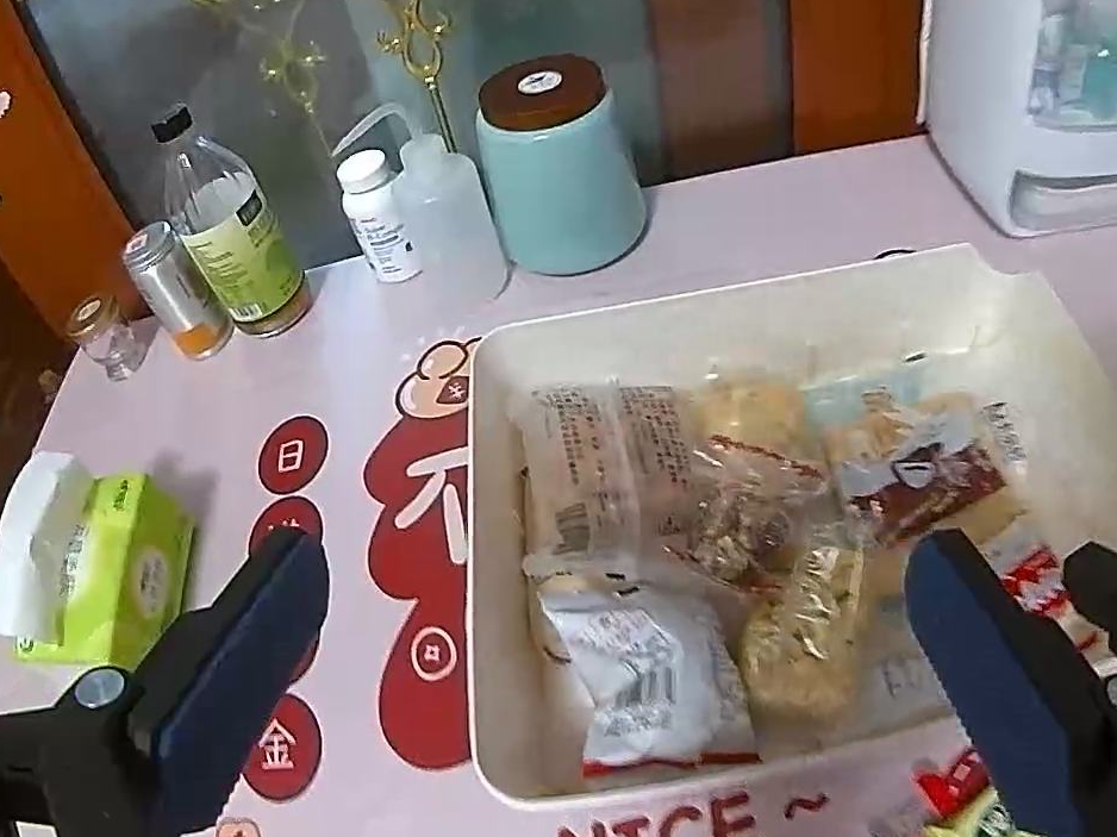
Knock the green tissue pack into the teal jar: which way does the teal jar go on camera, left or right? right
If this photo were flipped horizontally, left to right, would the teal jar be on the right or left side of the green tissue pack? left
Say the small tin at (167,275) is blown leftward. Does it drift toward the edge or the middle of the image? the edge
